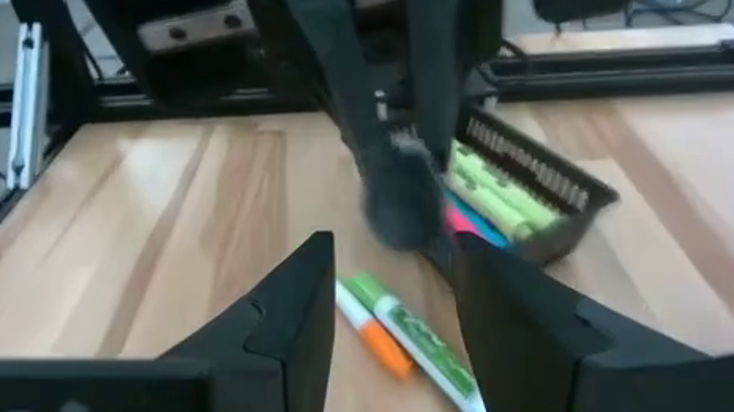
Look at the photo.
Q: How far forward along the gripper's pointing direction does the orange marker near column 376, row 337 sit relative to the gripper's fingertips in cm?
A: 13.3 centimetres
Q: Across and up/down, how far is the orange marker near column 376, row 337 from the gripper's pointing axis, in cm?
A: right 0.6 centimetres / down 13.2 centimetres
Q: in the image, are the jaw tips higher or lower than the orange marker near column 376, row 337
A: higher
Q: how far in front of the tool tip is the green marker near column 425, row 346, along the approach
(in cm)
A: 12.0 centimetres
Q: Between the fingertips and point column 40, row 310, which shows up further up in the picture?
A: the fingertips
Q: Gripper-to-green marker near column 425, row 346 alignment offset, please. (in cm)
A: right 3.1 centimetres / down 12.8 centimetres
